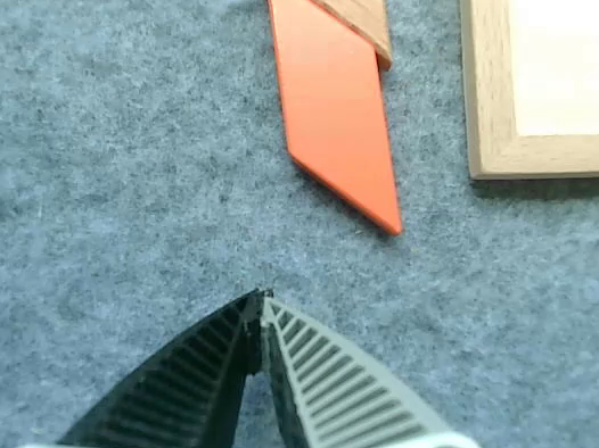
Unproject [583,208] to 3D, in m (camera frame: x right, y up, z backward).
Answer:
(0.074, 0.004, -0.136)

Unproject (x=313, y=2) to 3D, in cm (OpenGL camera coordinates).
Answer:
(0.4, 5.6, -13.1)

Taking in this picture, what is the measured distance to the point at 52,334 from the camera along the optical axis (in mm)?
133

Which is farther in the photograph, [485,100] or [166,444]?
[485,100]

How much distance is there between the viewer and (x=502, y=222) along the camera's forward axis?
5.35 inches

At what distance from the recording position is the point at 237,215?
0.136 m

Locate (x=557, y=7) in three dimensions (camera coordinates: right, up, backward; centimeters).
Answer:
(6.8, 5.7, -13.7)

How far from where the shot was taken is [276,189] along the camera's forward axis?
13.6cm

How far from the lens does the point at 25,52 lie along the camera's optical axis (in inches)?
5.43

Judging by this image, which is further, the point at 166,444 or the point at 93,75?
the point at 93,75

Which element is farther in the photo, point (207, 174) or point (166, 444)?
point (207, 174)

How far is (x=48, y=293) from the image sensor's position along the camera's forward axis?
0.133 metres

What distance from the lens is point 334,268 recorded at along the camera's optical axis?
0.441ft

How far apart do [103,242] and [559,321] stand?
12.0 centimetres

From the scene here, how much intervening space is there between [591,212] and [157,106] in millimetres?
118

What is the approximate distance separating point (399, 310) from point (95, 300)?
7.9 centimetres

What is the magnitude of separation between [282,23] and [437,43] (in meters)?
0.043

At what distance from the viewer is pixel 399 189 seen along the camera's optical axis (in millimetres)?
136

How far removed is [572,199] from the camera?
136 millimetres

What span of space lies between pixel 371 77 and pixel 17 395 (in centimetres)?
12.1

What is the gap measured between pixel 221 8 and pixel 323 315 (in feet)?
0.285
